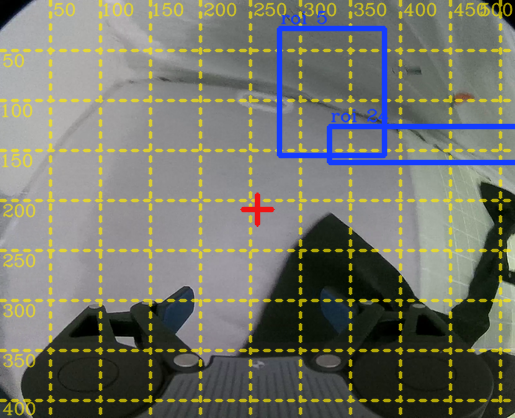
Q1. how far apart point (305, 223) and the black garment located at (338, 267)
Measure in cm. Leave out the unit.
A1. 6

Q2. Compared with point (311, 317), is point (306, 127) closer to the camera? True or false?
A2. false

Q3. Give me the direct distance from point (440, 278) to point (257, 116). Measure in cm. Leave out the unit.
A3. 35

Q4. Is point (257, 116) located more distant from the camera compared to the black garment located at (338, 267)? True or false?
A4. true

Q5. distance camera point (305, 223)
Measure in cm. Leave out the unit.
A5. 26

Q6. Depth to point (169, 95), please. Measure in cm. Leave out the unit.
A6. 39

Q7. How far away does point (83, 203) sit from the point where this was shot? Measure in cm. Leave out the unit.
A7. 27

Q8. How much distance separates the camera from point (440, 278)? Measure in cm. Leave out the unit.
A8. 25

